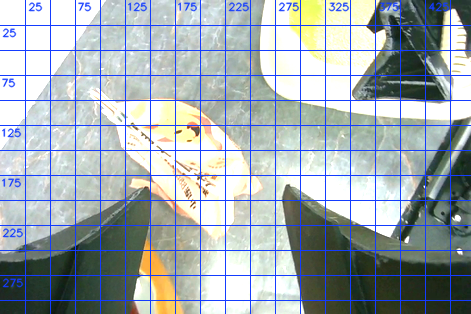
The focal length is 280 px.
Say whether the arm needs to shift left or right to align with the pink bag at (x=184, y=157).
Left
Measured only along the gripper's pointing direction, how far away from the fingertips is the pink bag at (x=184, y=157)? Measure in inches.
6.7 in
